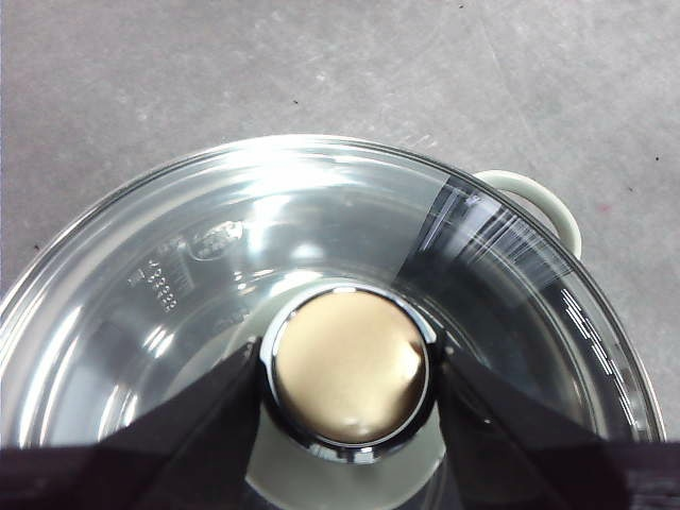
Question: Estimate the camera's range to point (276, 16). Report lengths in centimeters. Return JSON.
Answer: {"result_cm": 46.9}

Question: Estimate the camera's range to point (506, 32). Report lengths in centimeters. Return JSON.
Answer: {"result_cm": 50.8}

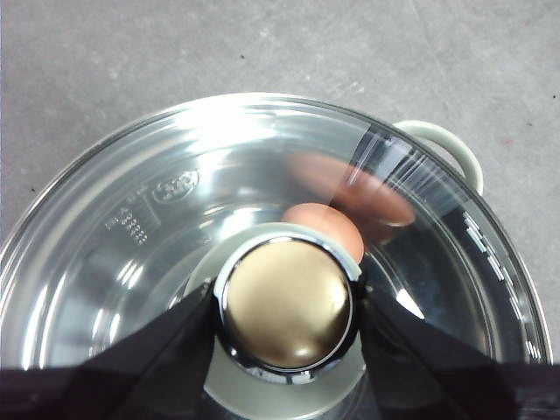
Question: Estimate the camera's range to point (271, 360). Report lengths in centimeters. Return JSON.
Answer: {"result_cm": 10.4}

Question: Estimate the camera's range to point (210, 45). Report lengths in centimeters. Return JSON.
Answer: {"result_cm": 41.0}

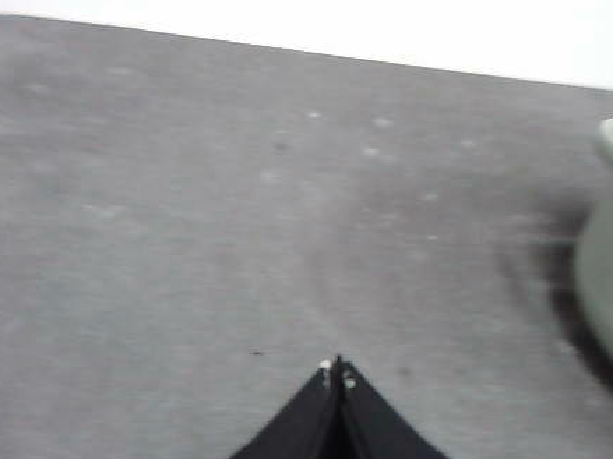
Question: Estimate the camera's range to point (64, 92). Report lengths in centimeters. Return JSON.
Answer: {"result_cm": 55.6}

Question: Estimate the camera's range to point (260, 113). Report lengths in centimeters. Return JSON.
Answer: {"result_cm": 57.3}

